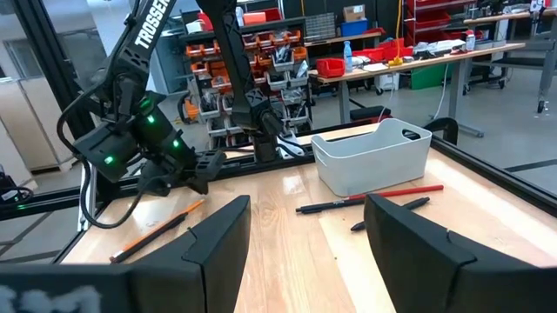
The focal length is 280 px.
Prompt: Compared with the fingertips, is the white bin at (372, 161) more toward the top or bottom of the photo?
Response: The white bin at (372, 161) is nearer the top of the photo than the fingertips.

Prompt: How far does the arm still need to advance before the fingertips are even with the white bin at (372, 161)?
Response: 0.343 meters along the approach axis.

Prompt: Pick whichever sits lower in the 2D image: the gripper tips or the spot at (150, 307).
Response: The spot at (150, 307) is lower in the 2D image.

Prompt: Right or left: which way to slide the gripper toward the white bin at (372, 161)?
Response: Looks like right.

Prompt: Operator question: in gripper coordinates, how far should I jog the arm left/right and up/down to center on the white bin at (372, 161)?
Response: The gripper should go 0.143 meters right and 0.114 meters down.

